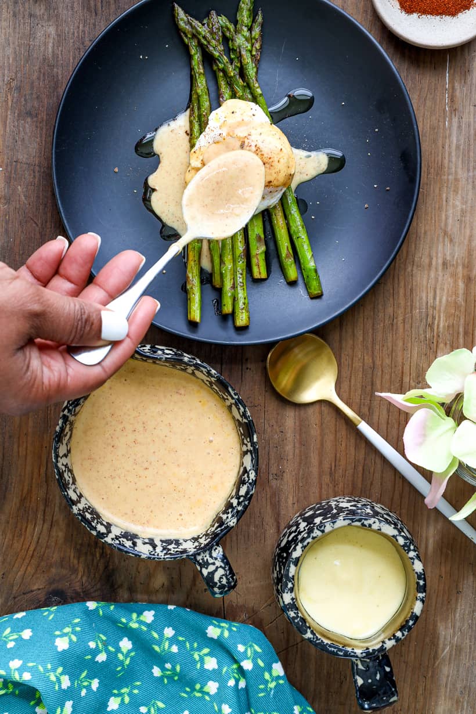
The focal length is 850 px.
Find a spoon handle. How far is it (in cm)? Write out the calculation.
Location: (125, 306)
Edges: (80, 362), (177, 241)
Size in pixels = sqrt((177 - 80)**2 + (362 - 241)**2) = 155 px
Actual size ~ 9.4 cm
Depth = focal length * actual size / size in pixels = 850 * 9.4 / 155 = 51.5 cm
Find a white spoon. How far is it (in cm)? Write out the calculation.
Location: (202, 218)
Edges: (78, 360), (255, 156)
Size in pixels = sqrt((255 - 78)**2 + (360 - 156)**2) = 270 px
Actual size ~ 17.9 cm
Depth = focal length * actual size / size in pixels = 850 * 17.9 / 270 = 56.4 cm
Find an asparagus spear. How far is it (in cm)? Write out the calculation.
Location: (226, 241)
Edges: (213, 10), (229, 314)
Size in pixels = sqrt((229 - 213)**2 + (314 - 10)**2) = 304 px
Actual size ~ 21.0 cm
Depth = focal length * actual size / size in pixels = 850 * 21.0 / 304 = 58.7 cm
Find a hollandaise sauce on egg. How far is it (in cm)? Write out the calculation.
Location: (222, 140)
Edges: (149, 176), (323, 154)
Size in pixels = sqrt((323 - 149)**2 + (176 - 154)**2) = 175 px
Actual size ~ 11.9 cm
Depth = focal length * actual size / size in pixels = 850 * 11.9 / 175 = 57.8 cm
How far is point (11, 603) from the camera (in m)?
0.606
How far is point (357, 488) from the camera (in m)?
0.609
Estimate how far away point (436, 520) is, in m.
0.613
